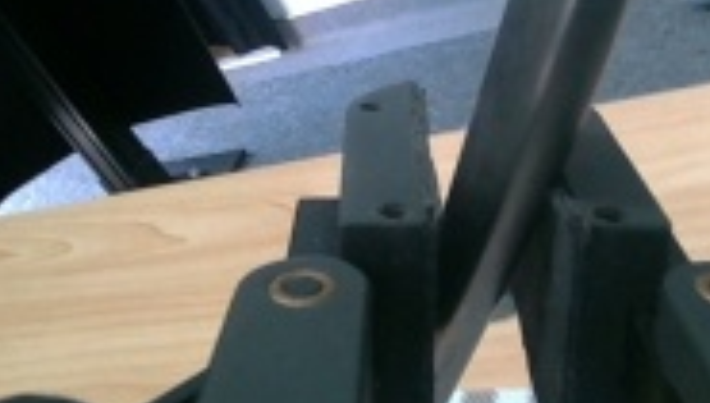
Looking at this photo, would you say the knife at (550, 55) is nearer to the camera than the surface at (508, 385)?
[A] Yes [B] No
A
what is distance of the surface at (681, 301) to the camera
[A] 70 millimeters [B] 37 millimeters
A
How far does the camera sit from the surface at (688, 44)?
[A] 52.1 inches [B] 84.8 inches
A
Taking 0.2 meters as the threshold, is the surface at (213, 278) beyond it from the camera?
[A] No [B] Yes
B
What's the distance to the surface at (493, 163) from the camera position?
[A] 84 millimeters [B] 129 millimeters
A
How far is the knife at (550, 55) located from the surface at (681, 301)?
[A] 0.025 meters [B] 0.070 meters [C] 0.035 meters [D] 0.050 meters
A
